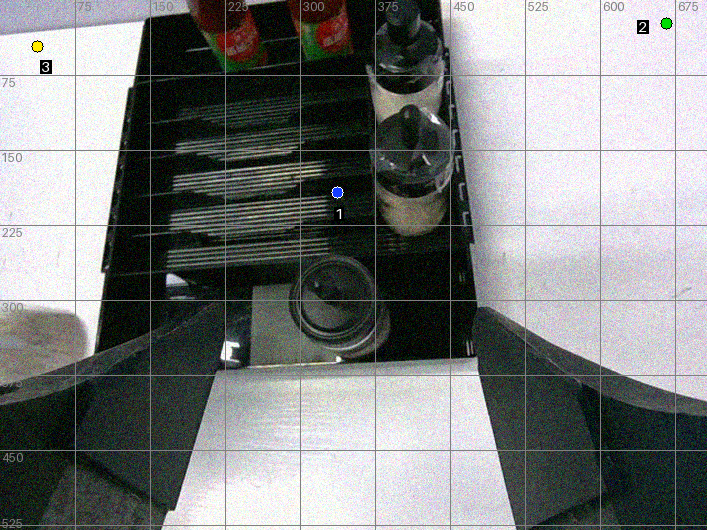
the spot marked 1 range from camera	427 millimetres
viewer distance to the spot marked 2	447 millimetres
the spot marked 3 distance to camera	545 millimetres
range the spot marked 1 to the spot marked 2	386 millimetres
